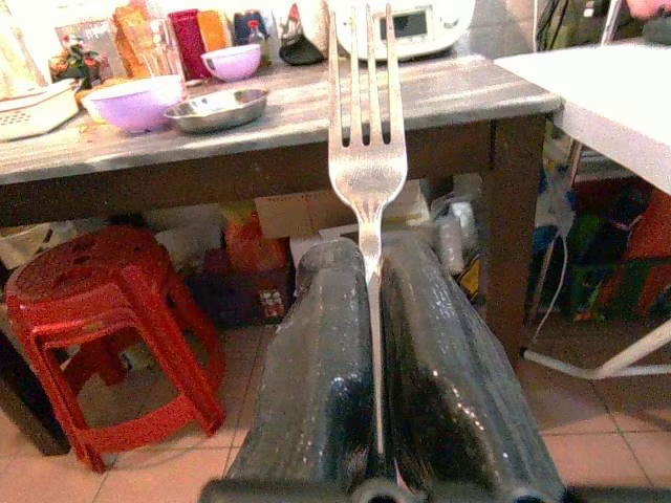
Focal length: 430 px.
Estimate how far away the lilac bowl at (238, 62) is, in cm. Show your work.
Actual size ≈ 12.0 cm
Edges: (207, 68), (260, 59)
Size in the image = √((260 − 207)² + (68 − 59)²) = 54 px
Distance = focal length × actual size ÷ size in the image = 430 × 12.0 ÷ 54 = 95.6 cm
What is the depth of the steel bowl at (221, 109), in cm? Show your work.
Actual size ≈ 13.1 cm
Edges: (171, 119), (266, 102)
Size in the image = √((266 − 171)² + (119 − 102)²) = 97 px
Distance = focal length × actual size ÷ size in the image = 430 × 13.1 ÷ 97 = 58.1 cm
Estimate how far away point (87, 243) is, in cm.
92.8
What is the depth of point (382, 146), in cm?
12.3
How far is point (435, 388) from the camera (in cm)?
5.7
